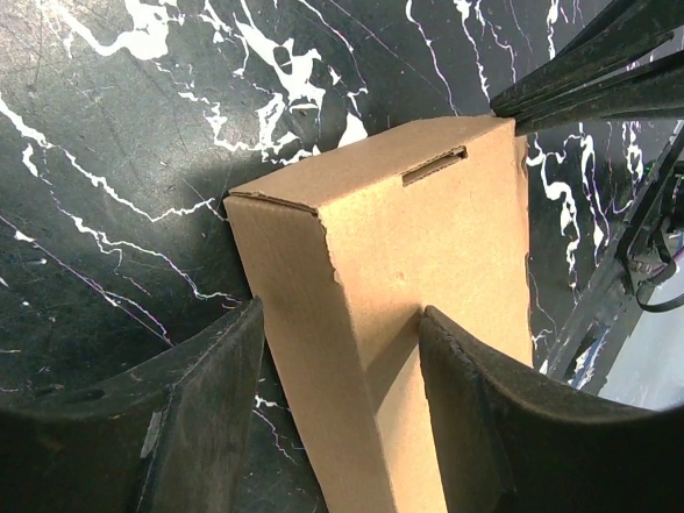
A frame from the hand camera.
How far into the scene is pixel (22, 347), counting from the camera (inches)? Roughly is fine. Use a full sentence.

The image puts pixel (22, 347) at a depth of 5 inches.

Would you say pixel (273, 254) lies more than 3.3 inches from where the camera is? Return a boolean.

true

What's the camera depth reading for pixel (244, 468) (inches)? Roughly is fine. Use a full sentence.

From the lens, pixel (244, 468) is about 7 inches away.

By how much does the camera's distance to pixel (634, 367) exceed its distance to pixel (536, 323) (inches)? Roughly is fine. Use a full sentence.

The front-to-back separation from pixel (536, 323) back to pixel (634, 367) is 6 inches.

Could you estimate how far pixel (296, 439) is from the camera (inches)? Roughly is fine. Use a full sentence.

Looking through the camera, pixel (296, 439) is about 8 inches away.

How much distance separates the camera from pixel (13, 336) (inches)? Roughly is fine. Use a full sentence.

Seen from the camera, pixel (13, 336) lies at a depth of 5 inches.

how far between pixel (634, 367) and pixel (22, 347)
[inches] Roughly is fine. Use a full sentence.

The 3D distance between pixel (634, 367) and pixel (22, 347) comes to 21 inches.

